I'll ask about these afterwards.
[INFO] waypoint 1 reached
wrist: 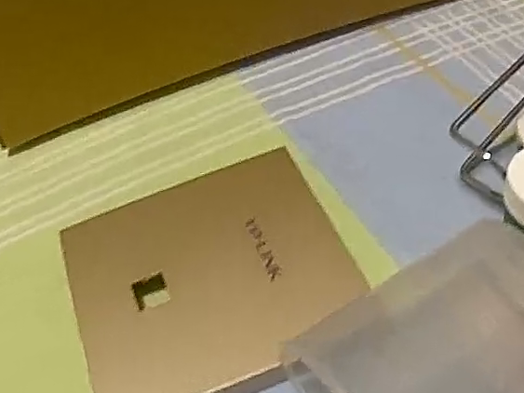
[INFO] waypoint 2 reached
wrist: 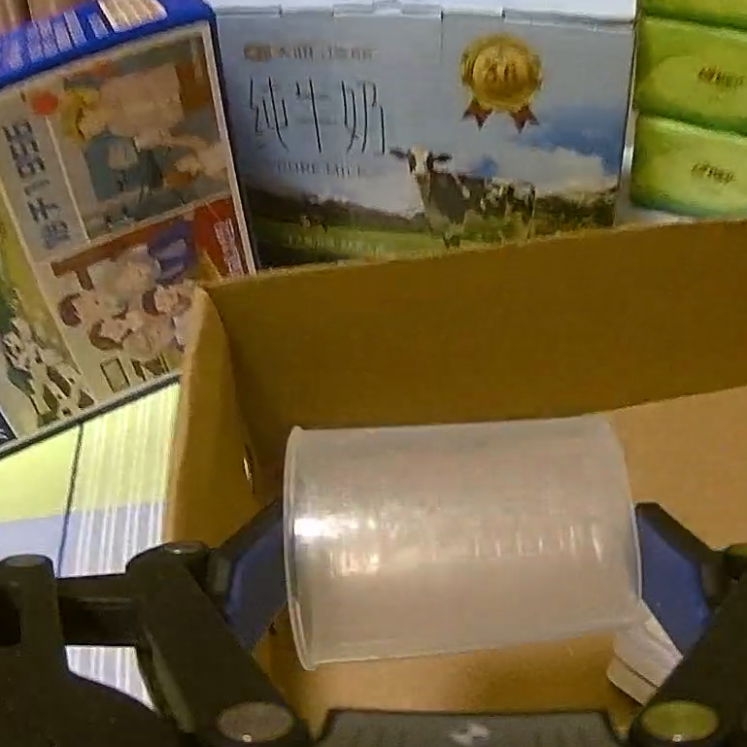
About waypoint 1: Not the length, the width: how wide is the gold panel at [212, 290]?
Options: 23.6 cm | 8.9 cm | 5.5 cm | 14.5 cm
8.9 cm
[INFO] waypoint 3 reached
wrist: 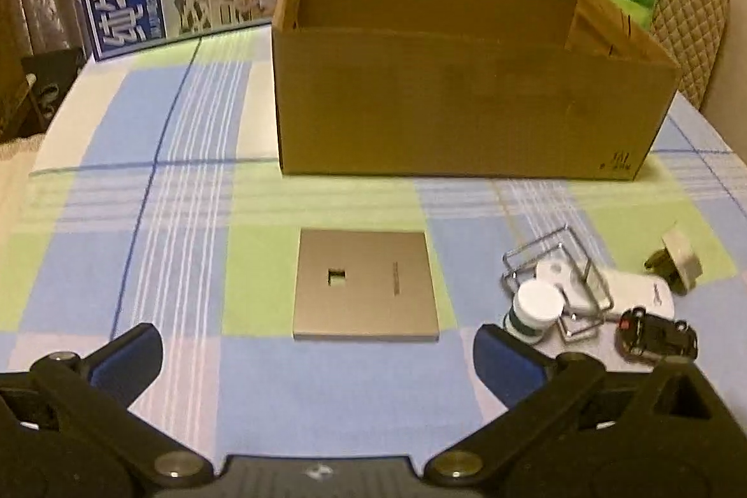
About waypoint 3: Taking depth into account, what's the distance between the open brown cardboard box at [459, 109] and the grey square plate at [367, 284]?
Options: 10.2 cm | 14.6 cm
14.6 cm
